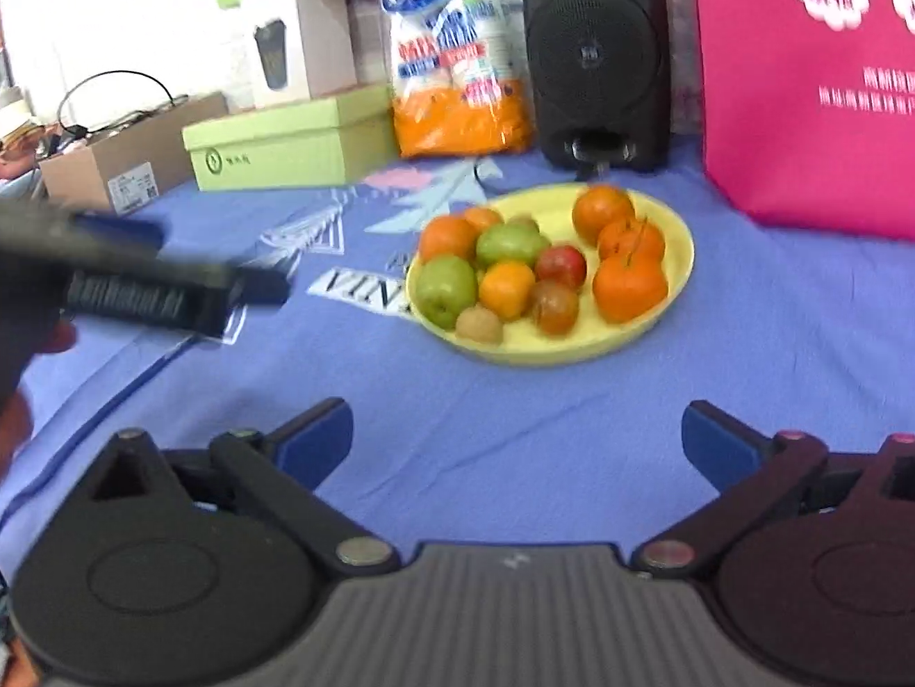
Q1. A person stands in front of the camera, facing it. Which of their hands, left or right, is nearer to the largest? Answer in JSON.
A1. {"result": "left"}

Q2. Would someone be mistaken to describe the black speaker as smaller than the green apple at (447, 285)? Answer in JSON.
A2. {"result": "yes"}

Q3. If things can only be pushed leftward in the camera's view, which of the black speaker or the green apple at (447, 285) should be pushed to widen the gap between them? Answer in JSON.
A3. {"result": "the green apple"}

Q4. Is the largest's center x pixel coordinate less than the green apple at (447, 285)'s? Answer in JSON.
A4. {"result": "no"}

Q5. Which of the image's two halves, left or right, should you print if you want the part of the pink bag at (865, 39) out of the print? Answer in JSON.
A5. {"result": "left"}

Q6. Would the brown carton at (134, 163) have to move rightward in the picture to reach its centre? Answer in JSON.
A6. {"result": "yes"}

